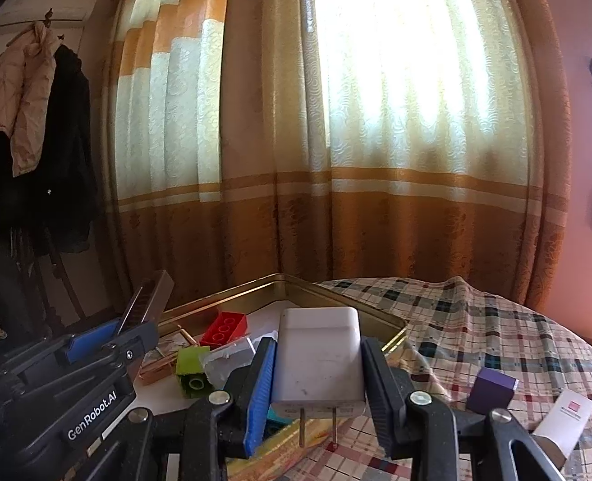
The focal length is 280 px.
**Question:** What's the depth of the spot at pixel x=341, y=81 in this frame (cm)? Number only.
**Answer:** 63.7

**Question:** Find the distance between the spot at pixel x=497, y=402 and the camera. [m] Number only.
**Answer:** 0.151

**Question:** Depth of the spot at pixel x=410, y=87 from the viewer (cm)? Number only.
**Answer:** 57.3

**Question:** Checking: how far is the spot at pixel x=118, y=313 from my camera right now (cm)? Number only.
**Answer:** 150.1

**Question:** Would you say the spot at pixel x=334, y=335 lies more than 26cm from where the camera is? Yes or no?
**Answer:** No.

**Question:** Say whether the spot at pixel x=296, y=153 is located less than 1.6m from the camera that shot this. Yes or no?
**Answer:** Yes.

